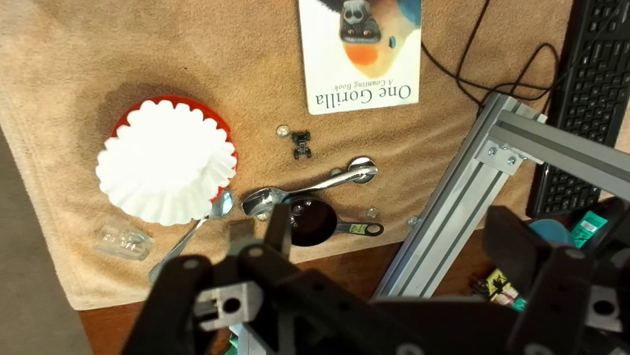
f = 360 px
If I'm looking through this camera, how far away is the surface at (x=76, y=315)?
About 140.5 cm

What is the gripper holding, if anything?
Nothing that can be clearly seen

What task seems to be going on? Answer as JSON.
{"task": "unclear, possibly tabletop manipulation of household objects"}

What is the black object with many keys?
A computer keyboard

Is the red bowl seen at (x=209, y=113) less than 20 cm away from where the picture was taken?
Nope

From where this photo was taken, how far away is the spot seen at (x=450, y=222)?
About 57.9 cm

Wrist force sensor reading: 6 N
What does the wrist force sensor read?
The wrist force sensor reads 6 N.

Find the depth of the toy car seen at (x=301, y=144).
About 51.3 cm

